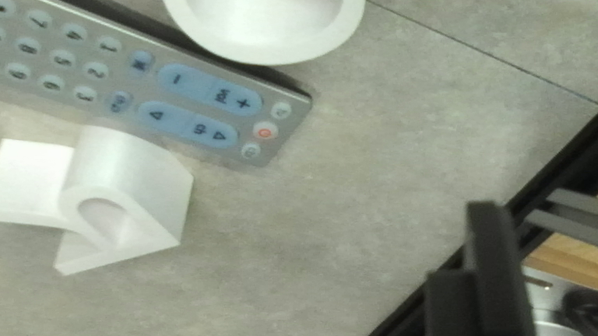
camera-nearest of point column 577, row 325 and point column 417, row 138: point column 417, row 138
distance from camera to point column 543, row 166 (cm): 38.9
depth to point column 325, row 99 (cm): 36.9
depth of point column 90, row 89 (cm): 34.3
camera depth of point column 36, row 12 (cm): 31.6
